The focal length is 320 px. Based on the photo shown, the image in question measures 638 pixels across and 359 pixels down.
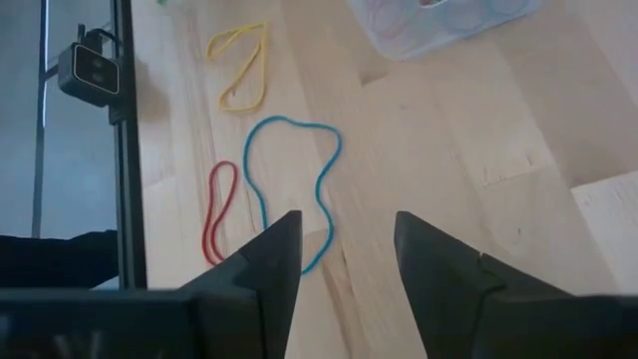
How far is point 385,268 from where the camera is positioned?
212 mm

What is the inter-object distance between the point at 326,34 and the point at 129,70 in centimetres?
23.7

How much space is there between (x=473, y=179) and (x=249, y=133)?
17.8 cm

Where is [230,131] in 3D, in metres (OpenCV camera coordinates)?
(-0.079, -0.043, 0.286)

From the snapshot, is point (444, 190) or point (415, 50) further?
point (415, 50)

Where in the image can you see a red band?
(217, 211)

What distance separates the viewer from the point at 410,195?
0.216 metres

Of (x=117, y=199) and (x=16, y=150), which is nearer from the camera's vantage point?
(x=117, y=199)

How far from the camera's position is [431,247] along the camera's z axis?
8.0cm

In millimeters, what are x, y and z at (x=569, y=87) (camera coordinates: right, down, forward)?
(152, -56, 195)

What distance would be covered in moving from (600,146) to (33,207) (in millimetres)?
2317

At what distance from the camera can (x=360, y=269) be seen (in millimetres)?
218

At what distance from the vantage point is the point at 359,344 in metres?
0.208

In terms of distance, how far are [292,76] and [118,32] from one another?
0.847 feet

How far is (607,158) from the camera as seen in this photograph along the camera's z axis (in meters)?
0.180

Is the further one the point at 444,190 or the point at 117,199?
the point at 117,199

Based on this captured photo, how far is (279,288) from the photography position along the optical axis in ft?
0.246

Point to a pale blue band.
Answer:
[294,189]

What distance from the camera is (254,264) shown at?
0.069 meters
